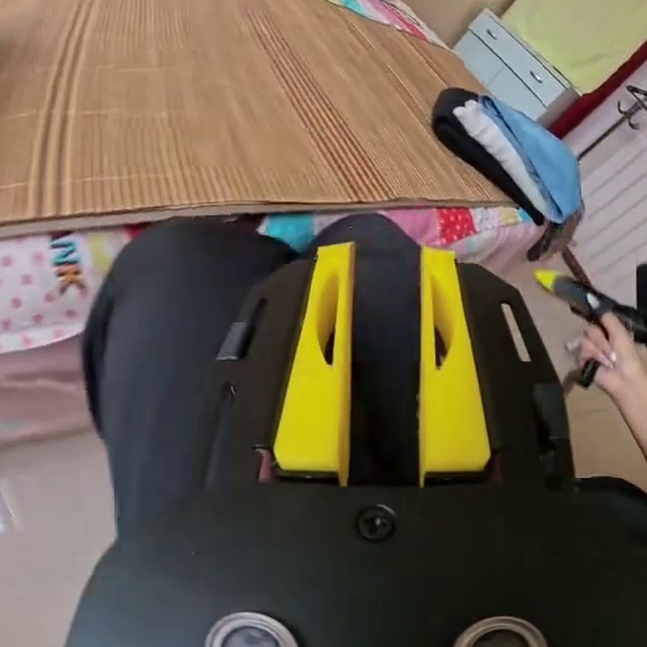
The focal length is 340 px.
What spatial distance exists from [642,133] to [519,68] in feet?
3.778

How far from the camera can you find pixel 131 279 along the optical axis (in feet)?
0.894

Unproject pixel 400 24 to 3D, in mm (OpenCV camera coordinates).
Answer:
(288, -1319, 1117)

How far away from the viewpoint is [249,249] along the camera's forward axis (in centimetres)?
28.0

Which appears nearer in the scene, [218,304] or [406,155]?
[218,304]

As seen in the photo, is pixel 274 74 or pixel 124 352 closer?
pixel 124 352

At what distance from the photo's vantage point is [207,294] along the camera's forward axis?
24.7 centimetres

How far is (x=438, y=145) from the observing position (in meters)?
0.754

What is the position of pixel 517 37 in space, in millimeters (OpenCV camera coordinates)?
(1400, -2147, 1690)

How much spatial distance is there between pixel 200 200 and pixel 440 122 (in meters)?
0.695

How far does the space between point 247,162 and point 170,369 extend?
0.333 metres

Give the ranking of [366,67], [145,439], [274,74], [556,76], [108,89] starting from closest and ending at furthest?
[145,439], [108,89], [274,74], [366,67], [556,76]

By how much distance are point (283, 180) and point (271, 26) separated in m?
0.526

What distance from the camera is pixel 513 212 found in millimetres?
820

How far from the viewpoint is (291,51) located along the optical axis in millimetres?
609

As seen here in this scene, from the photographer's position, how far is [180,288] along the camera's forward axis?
9.74 inches

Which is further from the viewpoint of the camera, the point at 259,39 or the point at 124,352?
the point at 259,39

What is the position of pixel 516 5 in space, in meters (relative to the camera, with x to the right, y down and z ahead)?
(1.438, -2.505, 1.627)

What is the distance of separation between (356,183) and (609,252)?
2.969 metres

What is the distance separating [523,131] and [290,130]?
0.690 metres

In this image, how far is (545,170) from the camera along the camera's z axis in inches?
30.02

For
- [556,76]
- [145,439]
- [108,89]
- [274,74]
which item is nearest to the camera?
[145,439]

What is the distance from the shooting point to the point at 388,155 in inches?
24.18
